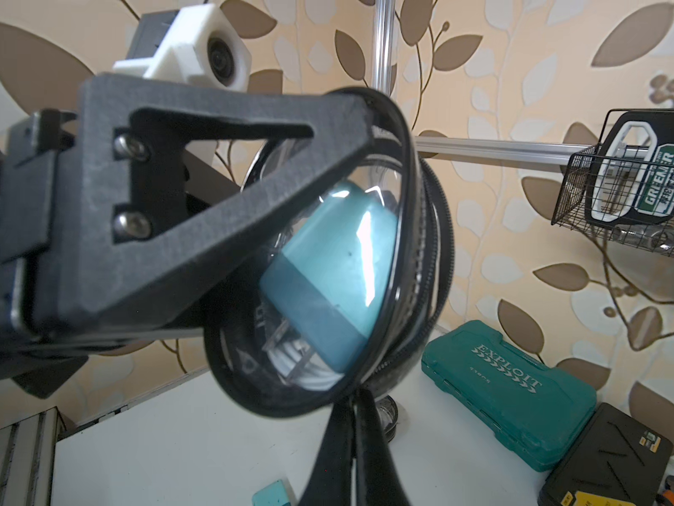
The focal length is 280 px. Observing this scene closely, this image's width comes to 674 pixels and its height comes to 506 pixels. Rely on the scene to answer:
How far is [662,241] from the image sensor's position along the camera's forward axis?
0.981 feet

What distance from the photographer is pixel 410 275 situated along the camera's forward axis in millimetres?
80

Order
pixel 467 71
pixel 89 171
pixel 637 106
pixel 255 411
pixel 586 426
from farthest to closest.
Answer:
pixel 467 71, pixel 586 426, pixel 637 106, pixel 255 411, pixel 89 171

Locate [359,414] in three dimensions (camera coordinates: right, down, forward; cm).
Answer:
(0.7, 4.3, 8.2)

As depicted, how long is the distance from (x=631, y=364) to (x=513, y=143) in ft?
1.315

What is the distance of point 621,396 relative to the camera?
47.5 cm

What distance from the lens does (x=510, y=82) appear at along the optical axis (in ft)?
1.661

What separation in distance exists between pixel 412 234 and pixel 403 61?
74.1 centimetres

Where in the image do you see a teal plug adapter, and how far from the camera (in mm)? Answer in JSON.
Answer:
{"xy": [339, 262], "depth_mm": 93}

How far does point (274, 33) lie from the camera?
543 millimetres

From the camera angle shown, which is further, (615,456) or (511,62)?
(511,62)

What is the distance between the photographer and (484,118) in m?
0.554

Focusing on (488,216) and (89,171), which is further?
(488,216)

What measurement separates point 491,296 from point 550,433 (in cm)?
26.4

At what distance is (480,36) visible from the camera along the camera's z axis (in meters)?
0.529

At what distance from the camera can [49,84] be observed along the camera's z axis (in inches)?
15.33

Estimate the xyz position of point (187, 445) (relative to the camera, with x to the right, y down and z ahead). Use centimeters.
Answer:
(-23.0, 27.7, 45.0)

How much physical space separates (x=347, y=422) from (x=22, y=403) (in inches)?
26.65
